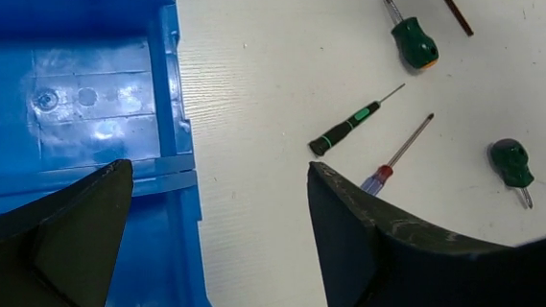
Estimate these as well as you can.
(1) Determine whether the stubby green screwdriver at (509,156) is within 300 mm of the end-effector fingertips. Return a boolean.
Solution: false
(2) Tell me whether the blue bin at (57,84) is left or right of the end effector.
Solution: left
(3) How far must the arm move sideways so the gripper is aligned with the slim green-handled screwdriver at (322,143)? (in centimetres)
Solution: right 9.8 cm
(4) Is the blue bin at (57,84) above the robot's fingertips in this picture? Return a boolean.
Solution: true
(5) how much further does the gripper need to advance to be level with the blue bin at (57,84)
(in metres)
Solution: 0.157 m
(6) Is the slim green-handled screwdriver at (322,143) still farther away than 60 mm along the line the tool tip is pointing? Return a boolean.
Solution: true
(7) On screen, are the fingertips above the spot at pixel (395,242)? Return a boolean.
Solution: true
